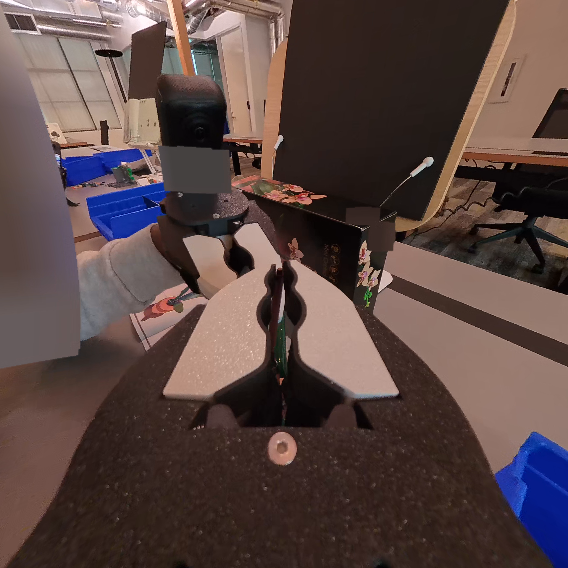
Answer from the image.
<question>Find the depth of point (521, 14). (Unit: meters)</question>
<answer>3.377 meters.</answer>
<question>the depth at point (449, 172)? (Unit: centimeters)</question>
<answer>26.5 centimeters.</answer>
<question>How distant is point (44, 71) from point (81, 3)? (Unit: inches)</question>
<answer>56.9 inches.</answer>
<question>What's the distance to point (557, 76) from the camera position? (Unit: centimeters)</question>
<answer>338.8 centimeters.</answer>
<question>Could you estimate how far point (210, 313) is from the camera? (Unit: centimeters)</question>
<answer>9.0 centimeters.</answer>
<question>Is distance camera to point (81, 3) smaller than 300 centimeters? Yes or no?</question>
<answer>No.</answer>
